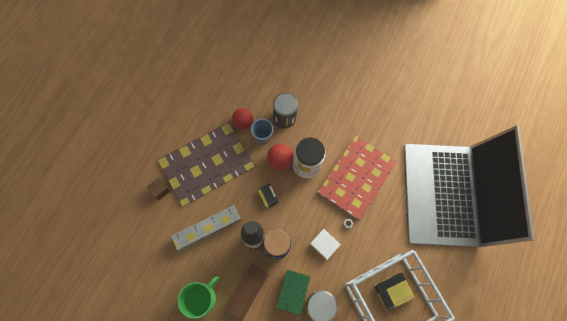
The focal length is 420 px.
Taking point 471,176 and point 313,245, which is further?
point 471,176

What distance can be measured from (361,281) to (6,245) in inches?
39.51

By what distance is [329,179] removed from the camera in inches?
50.41

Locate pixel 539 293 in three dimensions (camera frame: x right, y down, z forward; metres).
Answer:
(0.735, 0.382, 1.214)

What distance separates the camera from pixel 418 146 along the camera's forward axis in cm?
132.6

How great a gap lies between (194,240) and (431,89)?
2.933ft

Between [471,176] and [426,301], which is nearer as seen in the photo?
[426,301]

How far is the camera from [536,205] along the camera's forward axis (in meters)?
1.292

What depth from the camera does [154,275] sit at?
119.9 centimetres

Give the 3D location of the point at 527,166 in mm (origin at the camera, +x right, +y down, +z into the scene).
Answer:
(765, 18, 1330)

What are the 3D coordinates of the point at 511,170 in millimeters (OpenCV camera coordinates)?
(622, 26, 1153)

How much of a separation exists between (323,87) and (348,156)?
250mm

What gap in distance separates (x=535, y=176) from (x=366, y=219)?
1.820 ft

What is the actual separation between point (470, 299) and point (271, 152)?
2.317 feet

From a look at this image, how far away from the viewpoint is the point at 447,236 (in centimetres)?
124.3

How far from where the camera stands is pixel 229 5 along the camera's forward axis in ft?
4.843

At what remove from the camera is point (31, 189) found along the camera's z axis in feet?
4.140

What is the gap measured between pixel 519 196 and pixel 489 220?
0.410 ft

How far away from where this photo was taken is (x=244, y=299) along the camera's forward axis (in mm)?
1158

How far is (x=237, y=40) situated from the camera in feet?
4.709
